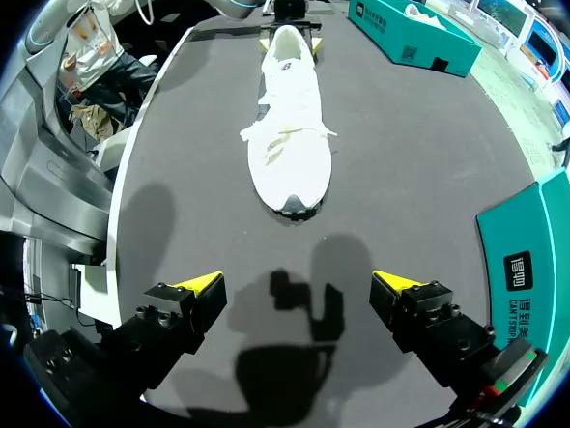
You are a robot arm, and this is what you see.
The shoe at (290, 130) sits 8.3 inches from the camera.
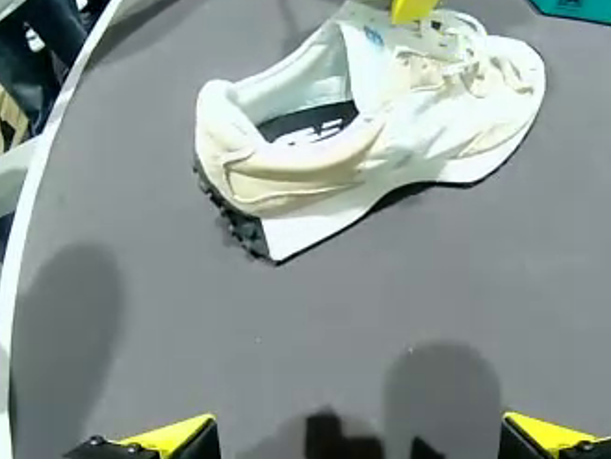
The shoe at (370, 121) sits 8.7 inches from the camera.
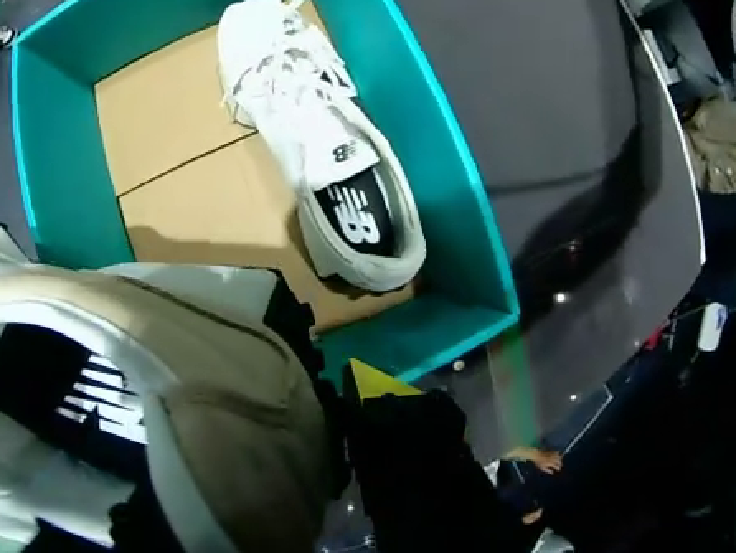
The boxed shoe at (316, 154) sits 8.8 inches from the camera.
